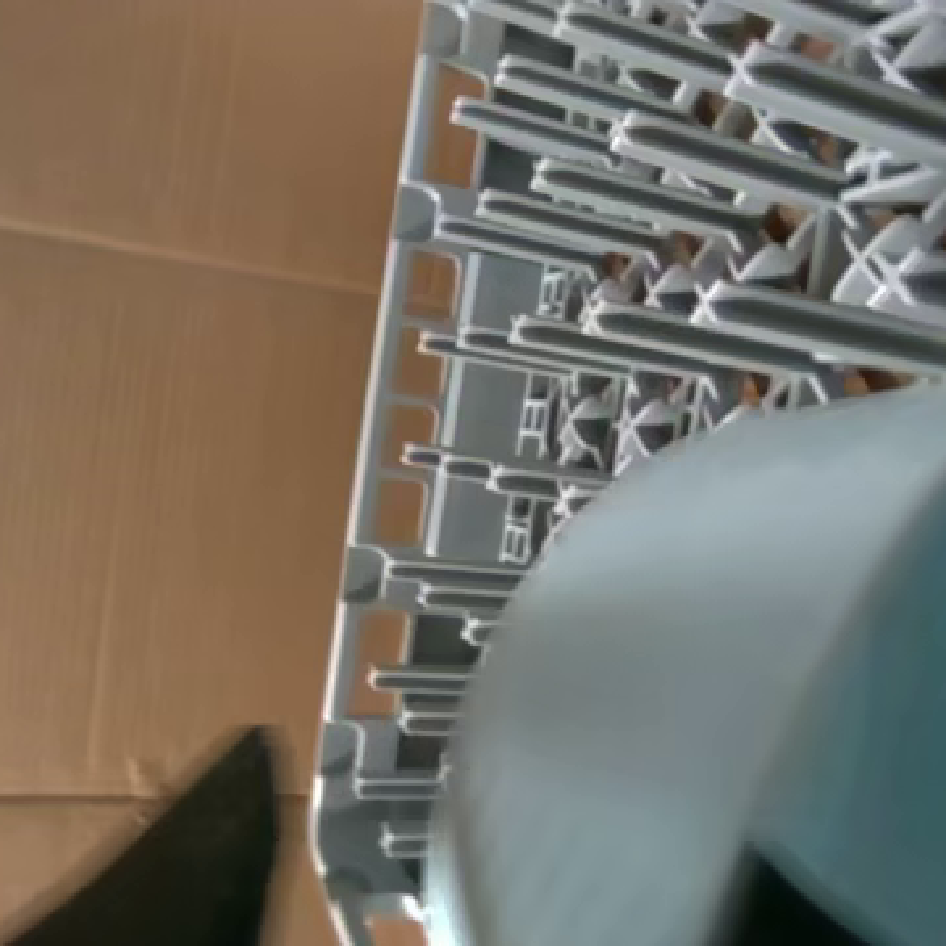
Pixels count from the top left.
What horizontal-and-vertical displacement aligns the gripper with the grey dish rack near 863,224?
right 12.9 centimetres / up 2.8 centimetres
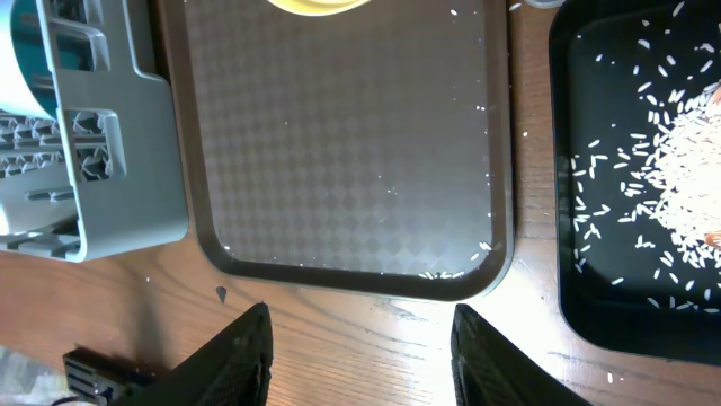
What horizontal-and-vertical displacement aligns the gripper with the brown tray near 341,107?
left 1.3 centimetres / up 2.0 centimetres
